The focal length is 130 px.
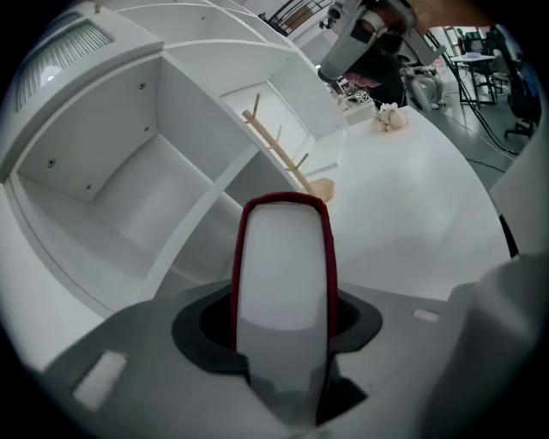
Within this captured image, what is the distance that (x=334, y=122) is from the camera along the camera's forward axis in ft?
2.036

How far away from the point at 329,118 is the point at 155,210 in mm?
905

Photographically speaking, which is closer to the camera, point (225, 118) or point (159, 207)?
point (225, 118)

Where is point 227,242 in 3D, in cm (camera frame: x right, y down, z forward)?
(-14.6, 7.4, 36.8)

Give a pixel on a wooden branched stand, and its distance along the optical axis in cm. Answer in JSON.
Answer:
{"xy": [283, 155], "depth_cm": 34.6}

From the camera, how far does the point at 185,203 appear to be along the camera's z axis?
30.2 cm

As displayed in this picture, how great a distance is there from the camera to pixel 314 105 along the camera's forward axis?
592 mm

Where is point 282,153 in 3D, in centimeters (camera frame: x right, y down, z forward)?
(1.7, -18.0, 34.3)

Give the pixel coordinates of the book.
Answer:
(283, 257)

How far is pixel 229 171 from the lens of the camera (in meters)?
0.152

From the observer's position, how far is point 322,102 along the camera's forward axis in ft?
1.828

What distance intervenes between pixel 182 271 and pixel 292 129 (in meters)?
0.839

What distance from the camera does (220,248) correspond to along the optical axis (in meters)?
0.352

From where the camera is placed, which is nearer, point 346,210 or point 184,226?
point 184,226

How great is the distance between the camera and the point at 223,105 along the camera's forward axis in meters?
0.147

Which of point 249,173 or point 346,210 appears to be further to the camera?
point 346,210

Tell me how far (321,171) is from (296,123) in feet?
1.479

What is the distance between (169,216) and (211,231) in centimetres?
11.9

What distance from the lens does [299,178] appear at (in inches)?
15.32
